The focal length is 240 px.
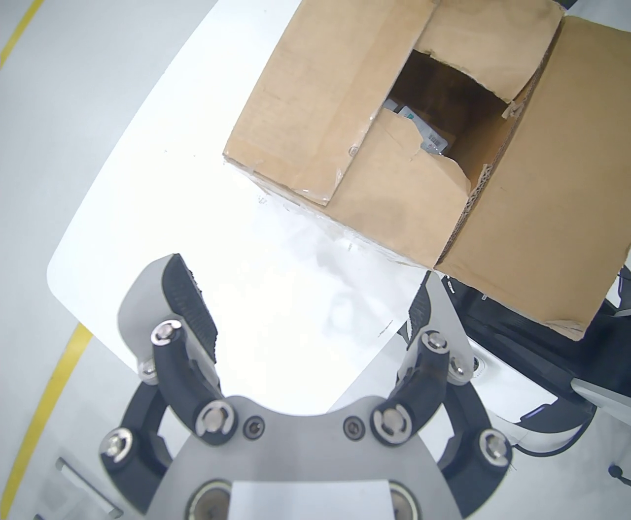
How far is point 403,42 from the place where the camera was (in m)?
0.209

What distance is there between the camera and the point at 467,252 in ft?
0.697

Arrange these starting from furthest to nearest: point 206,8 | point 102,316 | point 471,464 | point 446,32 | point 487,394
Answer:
point 206,8, point 487,394, point 102,316, point 446,32, point 471,464

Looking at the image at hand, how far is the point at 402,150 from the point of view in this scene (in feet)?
0.746

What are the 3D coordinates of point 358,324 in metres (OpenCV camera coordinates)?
(0.086, 0.104, 0.394)

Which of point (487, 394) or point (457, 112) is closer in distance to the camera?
point (457, 112)

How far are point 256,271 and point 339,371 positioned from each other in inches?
8.79

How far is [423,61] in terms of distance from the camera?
1.142ft

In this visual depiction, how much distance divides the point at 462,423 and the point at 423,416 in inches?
0.82

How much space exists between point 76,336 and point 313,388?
1.422 meters

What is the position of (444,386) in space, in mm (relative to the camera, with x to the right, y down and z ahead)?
(44, 40, 73)

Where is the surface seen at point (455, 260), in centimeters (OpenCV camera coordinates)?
(13.9, -0.1, 21.7)

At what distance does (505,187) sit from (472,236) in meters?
0.053

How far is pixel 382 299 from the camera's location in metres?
0.388

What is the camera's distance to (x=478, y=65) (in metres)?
0.209

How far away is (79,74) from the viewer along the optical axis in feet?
3.502

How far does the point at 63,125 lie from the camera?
42.77 inches

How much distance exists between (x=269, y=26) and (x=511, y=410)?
1.089 meters

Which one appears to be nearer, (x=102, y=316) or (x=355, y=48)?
(x=355, y=48)

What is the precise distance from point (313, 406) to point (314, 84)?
1.523ft

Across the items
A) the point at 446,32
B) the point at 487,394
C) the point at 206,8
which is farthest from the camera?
the point at 206,8

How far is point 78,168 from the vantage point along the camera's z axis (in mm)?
1089

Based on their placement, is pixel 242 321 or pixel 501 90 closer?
pixel 501 90
